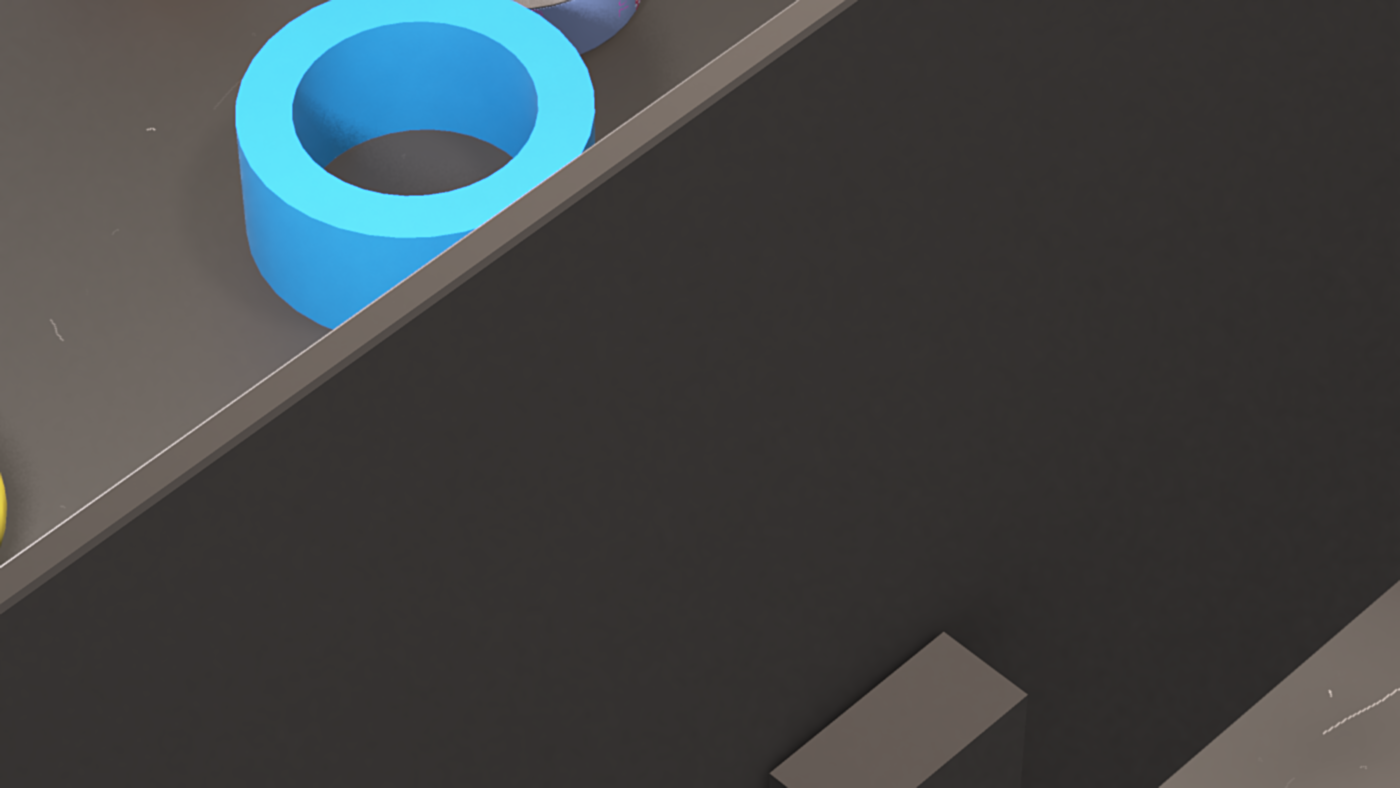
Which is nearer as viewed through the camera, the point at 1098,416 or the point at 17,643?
the point at 17,643

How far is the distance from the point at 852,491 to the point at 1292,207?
14.5 cm

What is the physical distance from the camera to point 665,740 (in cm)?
102.9

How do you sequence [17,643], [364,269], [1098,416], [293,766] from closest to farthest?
[17,643] → [293,766] → [1098,416] → [364,269]

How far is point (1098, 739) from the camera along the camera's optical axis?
1.199 meters

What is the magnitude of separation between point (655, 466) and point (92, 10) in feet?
2.322

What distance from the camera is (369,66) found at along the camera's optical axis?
156.7cm

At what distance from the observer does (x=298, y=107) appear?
5.067 ft

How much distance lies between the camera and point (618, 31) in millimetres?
1616

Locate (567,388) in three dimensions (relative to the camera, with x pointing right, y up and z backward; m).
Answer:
(-0.025, 0.001, -0.921)

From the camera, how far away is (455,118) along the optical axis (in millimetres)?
1587

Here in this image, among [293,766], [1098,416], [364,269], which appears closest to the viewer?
[293,766]

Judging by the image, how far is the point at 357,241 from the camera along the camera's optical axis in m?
1.500

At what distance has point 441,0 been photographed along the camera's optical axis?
156.3 cm

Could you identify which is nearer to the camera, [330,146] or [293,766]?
[293,766]

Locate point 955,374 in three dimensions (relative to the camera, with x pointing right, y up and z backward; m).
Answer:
(0.053, 0.004, -1.036)

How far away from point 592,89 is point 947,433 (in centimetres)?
50.7

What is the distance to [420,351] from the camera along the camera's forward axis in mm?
876

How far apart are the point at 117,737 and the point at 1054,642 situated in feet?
1.088

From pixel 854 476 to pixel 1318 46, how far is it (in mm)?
147

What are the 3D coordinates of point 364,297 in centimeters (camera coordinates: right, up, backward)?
(-10.2, 2.9, -151.8)

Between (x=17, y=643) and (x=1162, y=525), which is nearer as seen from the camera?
(x=17, y=643)

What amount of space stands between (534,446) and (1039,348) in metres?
0.170
